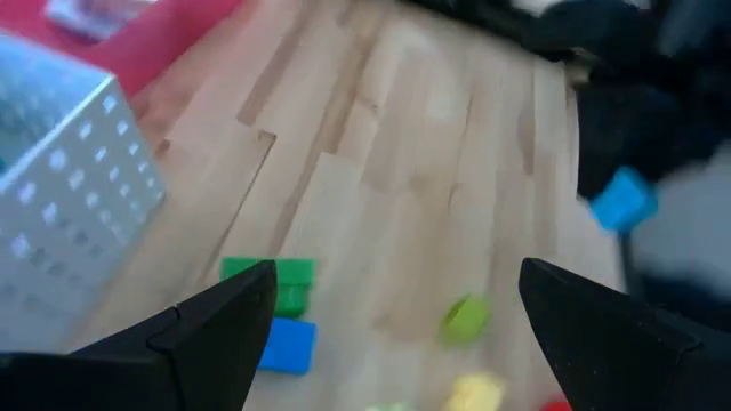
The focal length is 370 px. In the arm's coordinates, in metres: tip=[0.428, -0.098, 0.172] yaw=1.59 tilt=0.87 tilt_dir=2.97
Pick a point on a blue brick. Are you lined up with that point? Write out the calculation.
Blue brick: pixel (290, 343)
Going straight down, the gripper lands at: (329, 356)
Error right in the picture: about -0.029 m
Error up in the picture: about 0.004 m
Picture right, in the arm's axes = (cos(yaw), sin(yaw)) = (cos(1.59), sin(1.59)) = (-0.019, 1.000)
Picture up, in the arm's axes = (-sin(yaw), cos(yaw)) = (-1.000, -0.019)
Move = error right * picture right + error up * picture up = -0.029 * (-0.019, 1.000) + 0.004 * (-1.000, -0.019) = (-0.003, -0.029) m
Target = tip + move = (0.428, -0.098) + (-0.003, -0.029) = (0.425, -0.127) m
Distance to move = sqrt((-0.003)^2 + (-0.029)^2) = 0.029 m
Lined up (within 0.02 m)? 0.029 >= 0.02, so no
